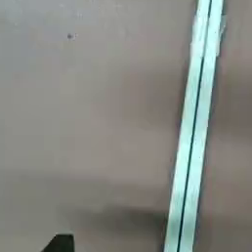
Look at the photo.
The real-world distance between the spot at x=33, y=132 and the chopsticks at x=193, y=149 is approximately 7.9 cm.
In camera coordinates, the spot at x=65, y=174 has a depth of 19.7 cm.
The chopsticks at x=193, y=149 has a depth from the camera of 18.4 cm.
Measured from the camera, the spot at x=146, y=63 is 18.1 cm away.
